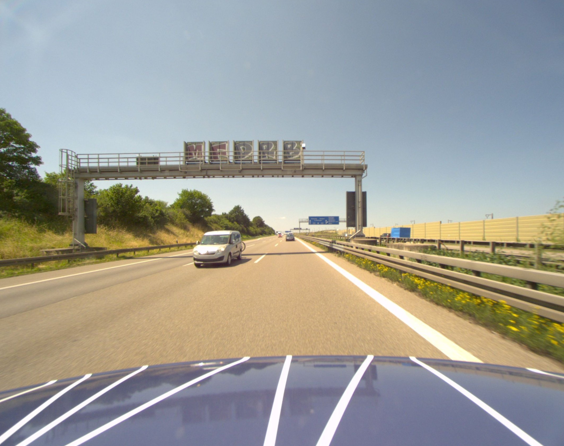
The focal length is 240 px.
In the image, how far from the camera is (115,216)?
97.9 ft

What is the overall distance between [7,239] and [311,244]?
26404 millimetres

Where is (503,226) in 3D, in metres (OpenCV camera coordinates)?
(28.97, 0.56, 30.40)

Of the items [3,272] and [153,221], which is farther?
[153,221]

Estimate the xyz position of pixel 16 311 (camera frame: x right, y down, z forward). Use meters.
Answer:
(-6.39, 2.14, 5.90)

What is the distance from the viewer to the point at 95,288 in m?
8.31

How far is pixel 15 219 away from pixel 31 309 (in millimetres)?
18988

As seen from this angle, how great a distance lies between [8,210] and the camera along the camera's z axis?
19.0m

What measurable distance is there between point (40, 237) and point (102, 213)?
8.19m

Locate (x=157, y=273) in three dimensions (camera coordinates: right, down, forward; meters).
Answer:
(-5.74, 2.34, 11.16)

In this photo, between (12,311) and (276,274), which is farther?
(276,274)

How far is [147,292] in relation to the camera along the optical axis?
7.25m

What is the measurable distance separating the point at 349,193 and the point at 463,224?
3123 centimetres

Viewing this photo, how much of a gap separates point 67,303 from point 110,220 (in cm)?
2560

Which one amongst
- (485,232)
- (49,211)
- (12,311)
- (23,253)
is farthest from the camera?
(485,232)

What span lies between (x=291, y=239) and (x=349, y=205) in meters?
30.1

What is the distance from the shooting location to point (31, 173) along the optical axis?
77.7ft

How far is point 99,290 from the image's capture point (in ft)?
26.3

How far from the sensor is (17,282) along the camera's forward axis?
10.1m

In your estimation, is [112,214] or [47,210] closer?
[47,210]

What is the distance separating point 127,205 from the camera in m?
31.0

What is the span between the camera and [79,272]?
41.0 feet

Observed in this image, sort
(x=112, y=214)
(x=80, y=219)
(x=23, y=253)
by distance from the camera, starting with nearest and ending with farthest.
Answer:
(x=23, y=253) → (x=80, y=219) → (x=112, y=214)
